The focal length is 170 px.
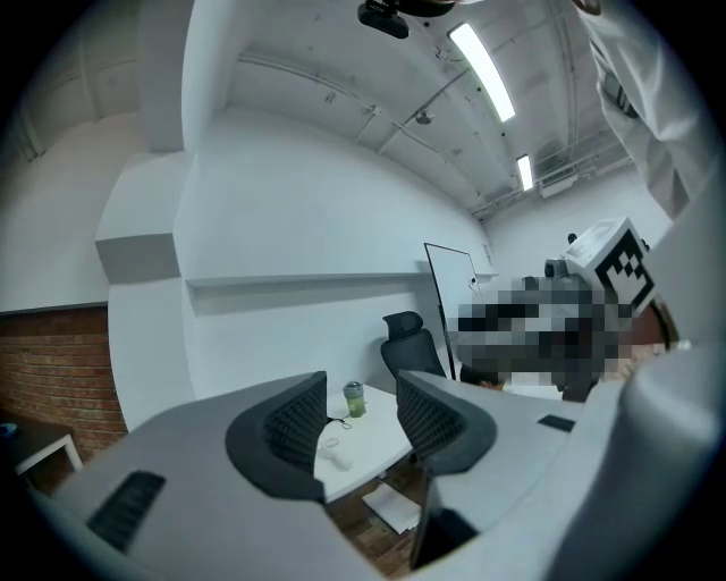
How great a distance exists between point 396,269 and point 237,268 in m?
1.152

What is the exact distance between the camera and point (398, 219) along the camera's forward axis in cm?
170.1

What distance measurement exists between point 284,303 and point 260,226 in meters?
0.482

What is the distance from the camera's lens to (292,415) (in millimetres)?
77

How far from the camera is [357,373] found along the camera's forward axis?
3.775 feet

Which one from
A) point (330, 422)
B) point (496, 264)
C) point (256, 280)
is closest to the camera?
point (330, 422)

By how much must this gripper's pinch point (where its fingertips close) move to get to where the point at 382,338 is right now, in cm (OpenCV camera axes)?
(15.6, 37.0, 125.8)

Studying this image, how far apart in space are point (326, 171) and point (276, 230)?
784 mm

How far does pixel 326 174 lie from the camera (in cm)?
128.0

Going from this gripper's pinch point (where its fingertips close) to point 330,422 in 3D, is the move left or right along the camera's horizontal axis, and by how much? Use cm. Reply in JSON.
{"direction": "left", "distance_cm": 15.1}

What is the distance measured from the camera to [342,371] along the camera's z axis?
1.091 metres

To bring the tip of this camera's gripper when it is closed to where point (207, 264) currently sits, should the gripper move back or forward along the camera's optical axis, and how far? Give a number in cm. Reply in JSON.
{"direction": "forward", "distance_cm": 54.8}

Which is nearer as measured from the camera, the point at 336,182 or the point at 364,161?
the point at 336,182

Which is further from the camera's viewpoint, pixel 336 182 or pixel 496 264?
pixel 496 264

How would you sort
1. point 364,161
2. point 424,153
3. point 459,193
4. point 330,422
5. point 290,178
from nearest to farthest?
point 330,422, point 290,178, point 364,161, point 424,153, point 459,193

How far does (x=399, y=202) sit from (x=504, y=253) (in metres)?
4.204

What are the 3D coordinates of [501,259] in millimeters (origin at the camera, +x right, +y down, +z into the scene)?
(3989, -812, 4080)

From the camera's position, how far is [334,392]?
1.017 m

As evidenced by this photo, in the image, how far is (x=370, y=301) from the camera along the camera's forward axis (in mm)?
1396

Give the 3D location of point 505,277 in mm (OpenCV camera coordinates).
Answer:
(4009, -284, 3992)

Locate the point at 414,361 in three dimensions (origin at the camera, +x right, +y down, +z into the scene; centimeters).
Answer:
(35.2, 50.5, 108.5)

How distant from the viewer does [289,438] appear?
2.87 inches

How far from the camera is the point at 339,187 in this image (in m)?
1.328

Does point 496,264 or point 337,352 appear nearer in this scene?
point 337,352

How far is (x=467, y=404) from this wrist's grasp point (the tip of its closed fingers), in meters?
0.063

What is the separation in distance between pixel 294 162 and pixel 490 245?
5462 mm

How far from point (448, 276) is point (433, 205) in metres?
1.461
